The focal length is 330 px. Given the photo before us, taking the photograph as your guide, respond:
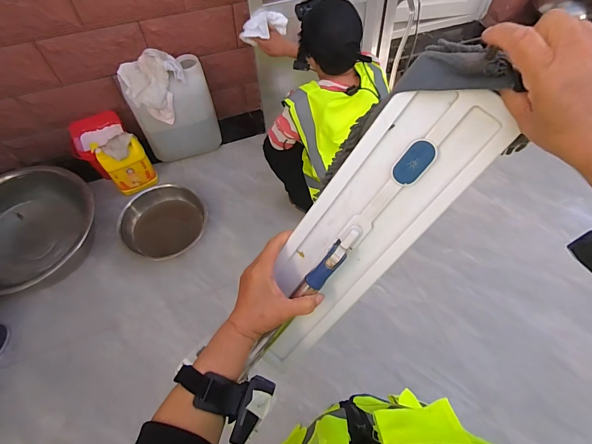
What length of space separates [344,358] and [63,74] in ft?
5.52

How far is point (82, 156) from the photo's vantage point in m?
1.53

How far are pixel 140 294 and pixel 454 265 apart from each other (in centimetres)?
139.5

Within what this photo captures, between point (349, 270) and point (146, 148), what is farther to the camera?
point (146, 148)

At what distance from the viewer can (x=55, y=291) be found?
4.636ft

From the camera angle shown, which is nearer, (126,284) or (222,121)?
(126,284)

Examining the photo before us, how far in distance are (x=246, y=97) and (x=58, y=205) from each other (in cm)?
108.7

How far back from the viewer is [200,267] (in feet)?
4.78

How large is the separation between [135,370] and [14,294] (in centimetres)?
56.2

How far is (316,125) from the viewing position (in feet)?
3.58

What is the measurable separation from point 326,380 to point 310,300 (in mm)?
972

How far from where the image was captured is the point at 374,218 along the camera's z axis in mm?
382

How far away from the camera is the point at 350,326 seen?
55.43 inches

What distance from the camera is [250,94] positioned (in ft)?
6.24

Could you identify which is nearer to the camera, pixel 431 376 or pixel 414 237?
pixel 414 237

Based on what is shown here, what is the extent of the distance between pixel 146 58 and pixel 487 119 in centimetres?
144.6

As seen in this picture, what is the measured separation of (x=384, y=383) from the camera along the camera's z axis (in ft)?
3.90

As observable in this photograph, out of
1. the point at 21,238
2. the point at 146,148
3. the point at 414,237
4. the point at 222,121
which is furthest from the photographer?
the point at 222,121

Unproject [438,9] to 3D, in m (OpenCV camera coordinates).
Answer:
(0.946, -1.409, 2.198)

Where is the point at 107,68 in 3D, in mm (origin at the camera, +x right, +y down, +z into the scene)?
(-836, -680, 1471)

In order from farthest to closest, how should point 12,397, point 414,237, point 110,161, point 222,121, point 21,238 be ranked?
point 222,121, point 110,161, point 21,238, point 12,397, point 414,237

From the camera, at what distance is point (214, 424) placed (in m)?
0.36

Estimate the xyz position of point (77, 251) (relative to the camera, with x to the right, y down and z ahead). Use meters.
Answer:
(-0.924, 0.125, 1.403)
